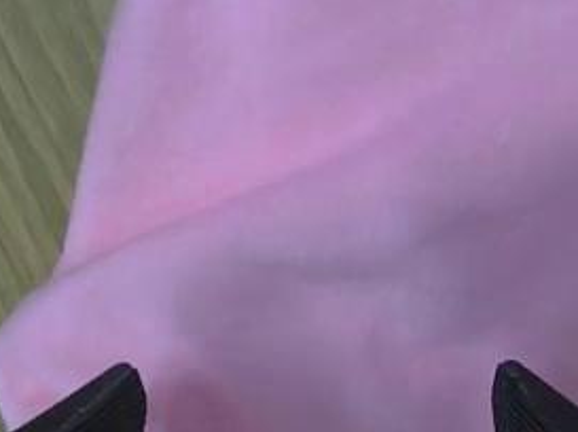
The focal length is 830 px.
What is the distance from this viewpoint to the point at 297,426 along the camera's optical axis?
0.167 metres

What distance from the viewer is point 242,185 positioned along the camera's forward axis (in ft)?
0.535

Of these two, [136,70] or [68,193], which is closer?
[136,70]

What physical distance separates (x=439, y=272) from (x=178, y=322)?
0.053m

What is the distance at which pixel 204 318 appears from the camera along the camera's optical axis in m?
0.166

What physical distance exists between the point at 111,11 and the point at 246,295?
62mm

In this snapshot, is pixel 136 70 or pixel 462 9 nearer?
pixel 462 9

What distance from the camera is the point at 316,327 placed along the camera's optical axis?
0.167m

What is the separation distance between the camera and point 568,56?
0.137 m

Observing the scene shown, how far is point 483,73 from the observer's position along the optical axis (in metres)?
0.141

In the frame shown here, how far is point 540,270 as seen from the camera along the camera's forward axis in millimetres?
149

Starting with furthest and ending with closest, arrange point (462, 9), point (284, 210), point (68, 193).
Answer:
point (68, 193) > point (284, 210) > point (462, 9)

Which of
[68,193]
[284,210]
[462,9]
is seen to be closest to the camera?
[462,9]

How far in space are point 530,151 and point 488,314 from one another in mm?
33

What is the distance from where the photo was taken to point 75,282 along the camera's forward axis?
171 millimetres

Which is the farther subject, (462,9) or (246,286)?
(246,286)

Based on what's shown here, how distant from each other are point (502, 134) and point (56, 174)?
9.7 cm

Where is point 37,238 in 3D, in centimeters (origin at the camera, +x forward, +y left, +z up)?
(19.1, 5.6, -0.5)

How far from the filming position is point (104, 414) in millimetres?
126

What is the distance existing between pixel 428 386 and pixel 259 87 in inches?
2.67

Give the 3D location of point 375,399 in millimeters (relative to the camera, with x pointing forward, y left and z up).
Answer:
(170, -18, -38)

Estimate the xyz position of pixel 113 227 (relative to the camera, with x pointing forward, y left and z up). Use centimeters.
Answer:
(17.8, 3.7, -0.3)
